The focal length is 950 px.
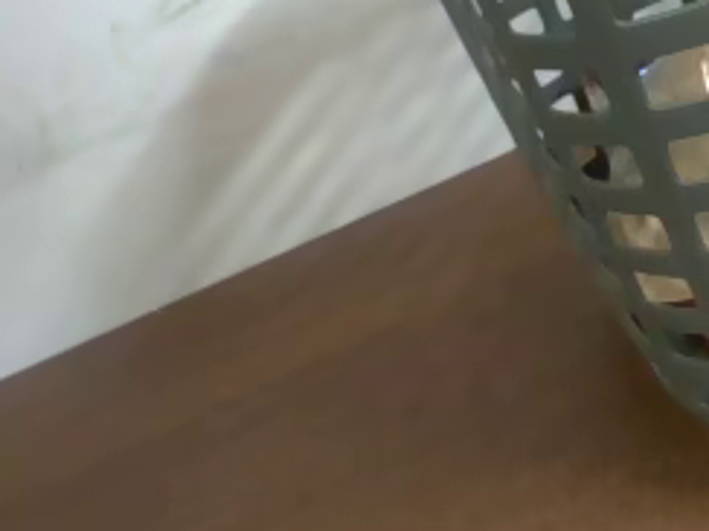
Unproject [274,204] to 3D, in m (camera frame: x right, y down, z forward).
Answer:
(-0.049, -0.041, 0.641)

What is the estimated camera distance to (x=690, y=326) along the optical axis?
0.273m

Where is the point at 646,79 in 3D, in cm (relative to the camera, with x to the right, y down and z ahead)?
(7.3, -4.7, 22.8)

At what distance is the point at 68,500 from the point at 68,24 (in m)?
0.271

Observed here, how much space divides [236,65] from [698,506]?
15.81 inches

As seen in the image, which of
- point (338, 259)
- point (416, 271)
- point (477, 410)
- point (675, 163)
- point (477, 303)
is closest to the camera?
point (675, 163)

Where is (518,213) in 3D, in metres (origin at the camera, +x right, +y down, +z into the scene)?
(0.098, -0.031, 0.553)

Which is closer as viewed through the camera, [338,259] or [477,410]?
[477,410]

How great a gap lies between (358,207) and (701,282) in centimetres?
40.5

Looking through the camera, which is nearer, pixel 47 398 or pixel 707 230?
pixel 707 230

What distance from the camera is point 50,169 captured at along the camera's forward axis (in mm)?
622

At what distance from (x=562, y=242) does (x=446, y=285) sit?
0.222ft

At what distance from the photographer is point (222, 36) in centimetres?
59.2

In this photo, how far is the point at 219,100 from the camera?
1.997 ft

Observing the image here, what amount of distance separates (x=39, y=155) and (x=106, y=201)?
4.7 cm

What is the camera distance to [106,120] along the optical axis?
0.610 m

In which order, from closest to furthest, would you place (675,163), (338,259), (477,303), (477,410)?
1. (675,163)
2. (477,410)
3. (477,303)
4. (338,259)

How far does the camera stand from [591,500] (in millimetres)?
339

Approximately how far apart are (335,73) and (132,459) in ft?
0.851

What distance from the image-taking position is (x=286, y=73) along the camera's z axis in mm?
604

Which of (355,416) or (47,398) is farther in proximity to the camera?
(47,398)

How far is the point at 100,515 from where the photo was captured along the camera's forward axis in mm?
484

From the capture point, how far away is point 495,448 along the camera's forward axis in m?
0.388
